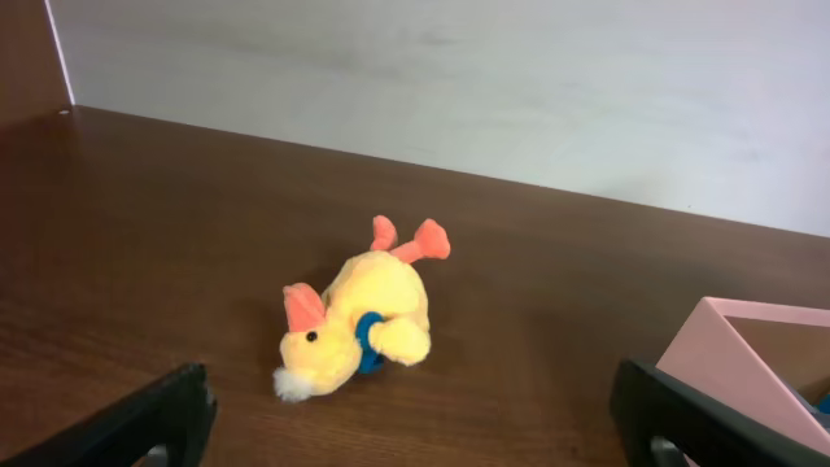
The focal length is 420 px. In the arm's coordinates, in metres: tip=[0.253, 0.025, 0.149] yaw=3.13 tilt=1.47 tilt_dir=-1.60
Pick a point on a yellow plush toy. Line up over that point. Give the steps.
Yellow plush toy: at (358, 324)
Going straight down, the gripper lands: below the image
Offset right in the image ≈ -0.020 m
Offset up in the image ≈ 0.133 m
Image right, in the arm's axes = (cos(yaw), sin(yaw)) = (cos(3.13), sin(3.13)) = (-1.000, 0.012)
Image up, in the arm's axes = (-sin(yaw), cos(yaw)) = (-0.012, -1.000)
Move = offset right × image right + offset up × image up = -0.020 × (-1.000, 0.012) + 0.133 × (-0.012, -1.000) = (0.018, -0.133) m
New position = tip + move = (0.253, 0.025) + (0.018, -0.133) = (0.271, -0.108) m
Distance to move = √(0.018² + (-0.133)²) = 0.134 m
Lined up before the move (within 0.02 m)? 0.134 ≥ 0.02, so no
